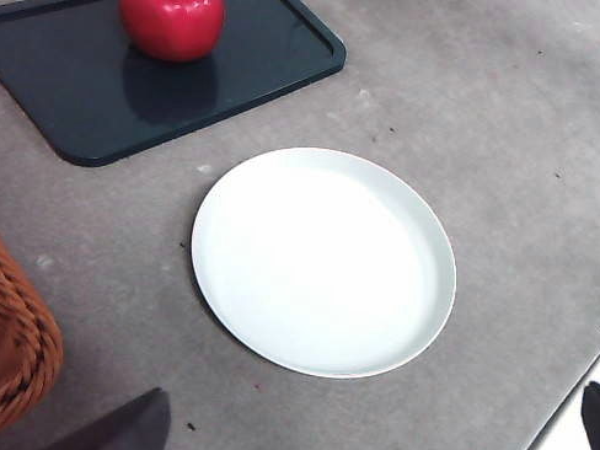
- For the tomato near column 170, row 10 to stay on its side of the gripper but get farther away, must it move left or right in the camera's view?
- Left.
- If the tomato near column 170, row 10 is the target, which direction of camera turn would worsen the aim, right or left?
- Right.
